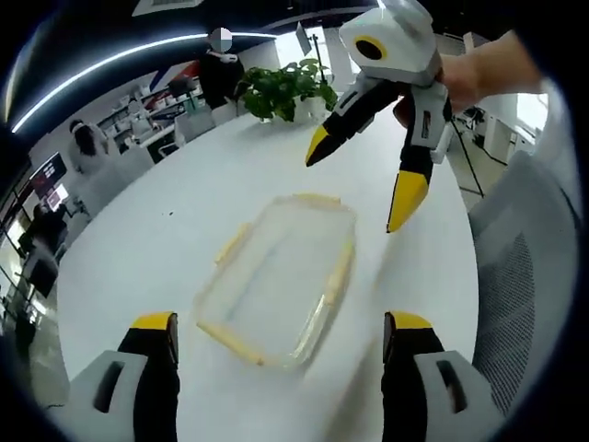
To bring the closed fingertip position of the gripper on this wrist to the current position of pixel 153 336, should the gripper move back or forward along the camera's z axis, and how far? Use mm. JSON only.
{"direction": "back", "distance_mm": 60}

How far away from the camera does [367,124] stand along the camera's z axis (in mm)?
197

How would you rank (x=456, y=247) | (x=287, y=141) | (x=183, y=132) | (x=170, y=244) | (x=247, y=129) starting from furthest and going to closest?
(x=183, y=132) > (x=247, y=129) > (x=287, y=141) > (x=170, y=244) > (x=456, y=247)

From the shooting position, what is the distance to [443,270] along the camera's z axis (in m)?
0.190

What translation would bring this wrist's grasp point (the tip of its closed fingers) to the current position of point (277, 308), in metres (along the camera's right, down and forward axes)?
(-0.012, 0.046, 0.081)

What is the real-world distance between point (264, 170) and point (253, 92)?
39.2 cm

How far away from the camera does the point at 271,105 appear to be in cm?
63.9

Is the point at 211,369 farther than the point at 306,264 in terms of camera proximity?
No

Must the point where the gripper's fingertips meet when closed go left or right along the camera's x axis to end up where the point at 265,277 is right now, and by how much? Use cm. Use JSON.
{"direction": "left", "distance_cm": 2.9}

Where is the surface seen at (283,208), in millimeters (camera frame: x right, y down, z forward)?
(-11, -25, 333)

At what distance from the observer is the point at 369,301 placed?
0.190 meters

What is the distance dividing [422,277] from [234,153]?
0.609 m

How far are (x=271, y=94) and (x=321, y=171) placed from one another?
414 millimetres

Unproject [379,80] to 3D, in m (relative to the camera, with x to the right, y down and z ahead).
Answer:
(0.096, -0.153, 0.151)

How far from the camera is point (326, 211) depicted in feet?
1.017

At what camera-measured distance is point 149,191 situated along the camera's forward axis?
0.551 m

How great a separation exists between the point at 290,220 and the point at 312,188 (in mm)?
92

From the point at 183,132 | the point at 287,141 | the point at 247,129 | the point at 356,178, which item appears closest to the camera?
the point at 356,178

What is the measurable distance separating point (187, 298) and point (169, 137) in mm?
3331

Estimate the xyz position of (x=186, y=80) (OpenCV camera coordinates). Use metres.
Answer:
(-1.894, -2.604, 2.468)

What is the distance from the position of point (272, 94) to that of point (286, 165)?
34.8 centimetres

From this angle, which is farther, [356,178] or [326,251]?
[356,178]

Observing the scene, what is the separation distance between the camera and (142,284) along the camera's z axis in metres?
0.258

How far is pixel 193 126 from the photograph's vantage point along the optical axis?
2.198 meters

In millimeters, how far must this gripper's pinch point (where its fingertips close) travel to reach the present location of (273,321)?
92

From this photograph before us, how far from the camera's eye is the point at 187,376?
5.86 inches

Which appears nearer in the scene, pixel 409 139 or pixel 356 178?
pixel 409 139
